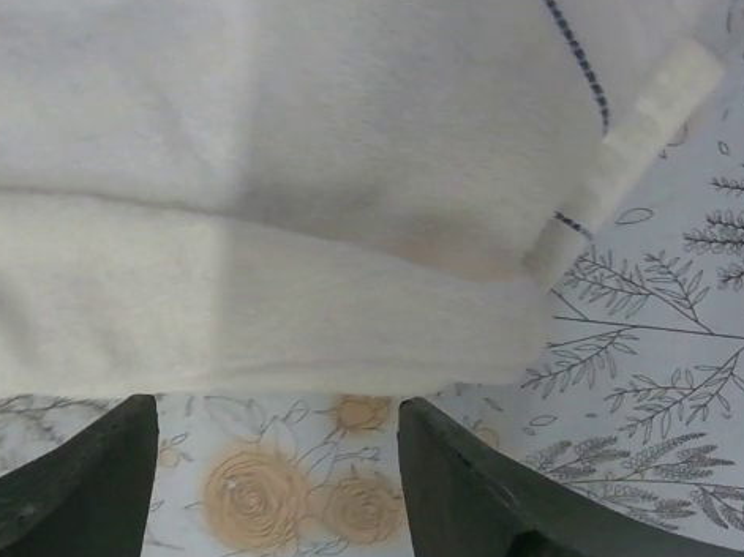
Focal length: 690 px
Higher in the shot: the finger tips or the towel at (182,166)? The towel at (182,166)
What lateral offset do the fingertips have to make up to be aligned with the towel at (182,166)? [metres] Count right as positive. -0.036
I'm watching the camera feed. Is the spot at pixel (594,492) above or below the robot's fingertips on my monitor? Below
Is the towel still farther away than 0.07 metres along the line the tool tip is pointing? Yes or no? Yes
